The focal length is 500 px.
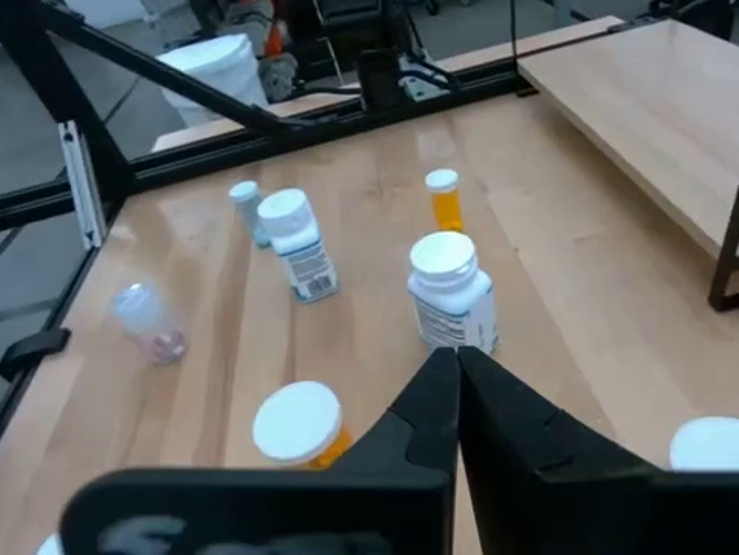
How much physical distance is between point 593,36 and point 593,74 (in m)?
0.170

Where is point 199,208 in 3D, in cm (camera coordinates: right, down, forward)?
(-19.7, -8.0, 59.5)

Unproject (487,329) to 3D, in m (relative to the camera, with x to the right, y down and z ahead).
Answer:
(0.075, 0.033, 0.310)

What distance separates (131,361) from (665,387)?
0.393 m

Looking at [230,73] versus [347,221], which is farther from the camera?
[230,73]

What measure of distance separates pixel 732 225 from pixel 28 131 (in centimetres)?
420.7

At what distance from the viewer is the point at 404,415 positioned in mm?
71

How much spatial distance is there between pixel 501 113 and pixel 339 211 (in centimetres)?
24.3

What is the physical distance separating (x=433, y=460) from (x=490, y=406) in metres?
0.019

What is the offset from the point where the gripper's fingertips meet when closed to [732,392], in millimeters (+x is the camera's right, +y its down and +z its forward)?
(188, 46, 158)

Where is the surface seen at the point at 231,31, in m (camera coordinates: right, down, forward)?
(-0.705, -1.268, 2.615)

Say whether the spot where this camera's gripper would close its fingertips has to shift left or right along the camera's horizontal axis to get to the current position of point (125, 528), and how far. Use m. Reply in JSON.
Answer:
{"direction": "left", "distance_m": 0.036}

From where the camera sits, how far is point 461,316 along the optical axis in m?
0.291

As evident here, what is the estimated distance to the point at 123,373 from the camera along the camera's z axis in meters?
0.410

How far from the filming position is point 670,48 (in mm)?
507

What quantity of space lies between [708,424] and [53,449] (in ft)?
1.344

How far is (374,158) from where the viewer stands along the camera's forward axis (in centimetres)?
58.2

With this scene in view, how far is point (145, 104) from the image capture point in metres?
3.883

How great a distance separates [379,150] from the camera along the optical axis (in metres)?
0.596

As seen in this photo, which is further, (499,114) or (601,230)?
(499,114)

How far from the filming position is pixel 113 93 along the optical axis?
3721mm

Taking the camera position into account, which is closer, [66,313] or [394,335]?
[394,335]

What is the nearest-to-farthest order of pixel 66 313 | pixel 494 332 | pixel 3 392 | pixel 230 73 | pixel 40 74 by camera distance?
1. pixel 494 332
2. pixel 3 392
3. pixel 66 313
4. pixel 40 74
5. pixel 230 73

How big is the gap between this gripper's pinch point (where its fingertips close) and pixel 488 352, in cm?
22.9

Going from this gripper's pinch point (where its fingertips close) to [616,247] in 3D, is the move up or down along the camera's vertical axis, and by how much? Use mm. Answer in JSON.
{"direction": "up", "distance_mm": 43}

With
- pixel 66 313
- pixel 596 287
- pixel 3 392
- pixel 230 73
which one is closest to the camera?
pixel 596 287

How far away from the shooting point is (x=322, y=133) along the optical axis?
63.9 cm
